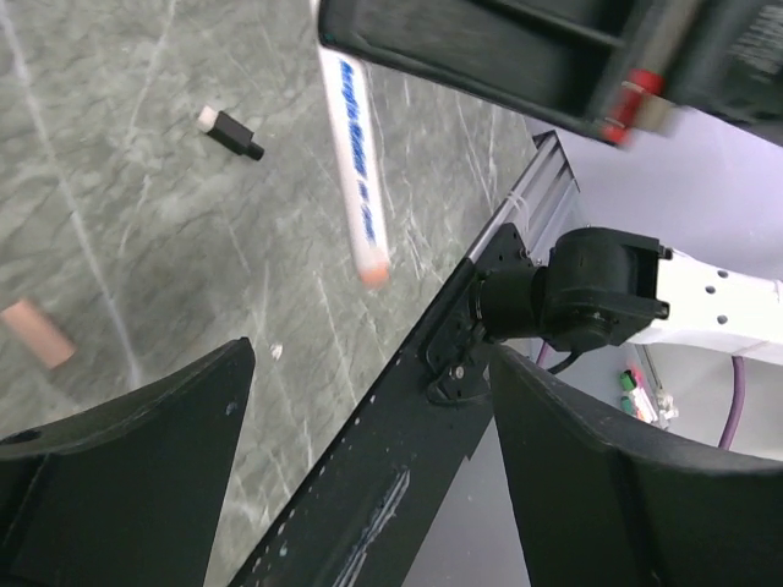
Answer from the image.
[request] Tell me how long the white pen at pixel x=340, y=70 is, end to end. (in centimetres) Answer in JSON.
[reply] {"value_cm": 7.4}
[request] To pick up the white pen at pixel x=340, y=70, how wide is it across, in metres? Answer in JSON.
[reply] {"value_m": 0.012}
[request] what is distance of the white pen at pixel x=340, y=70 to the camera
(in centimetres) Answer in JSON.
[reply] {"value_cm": 13.2}
